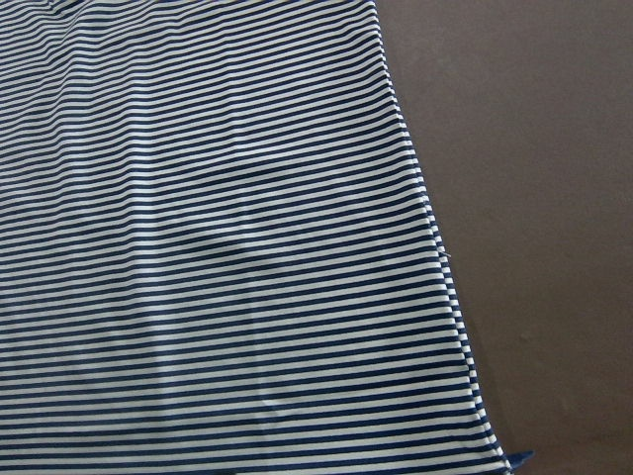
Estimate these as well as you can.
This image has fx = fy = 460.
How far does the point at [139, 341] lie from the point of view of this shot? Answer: ~28.9cm
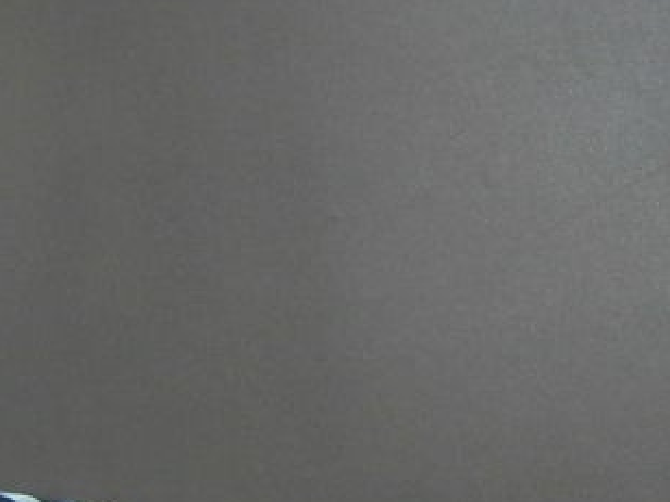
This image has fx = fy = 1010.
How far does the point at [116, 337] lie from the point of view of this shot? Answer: ~30.2cm
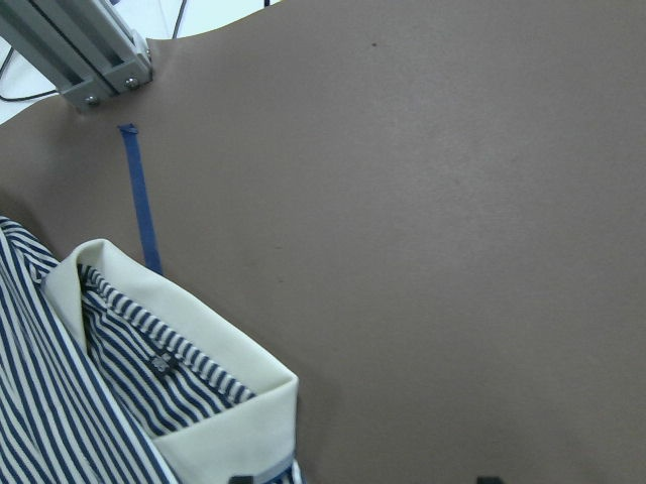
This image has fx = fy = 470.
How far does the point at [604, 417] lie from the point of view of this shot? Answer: ~21.0cm
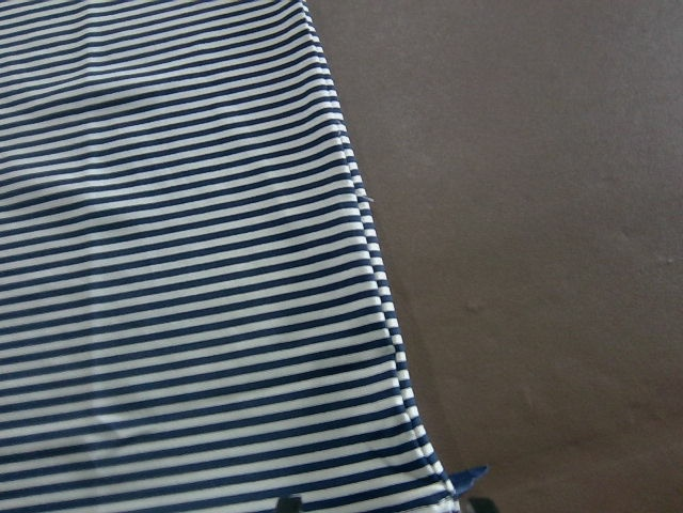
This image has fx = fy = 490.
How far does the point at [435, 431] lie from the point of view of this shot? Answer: ~17.6cm
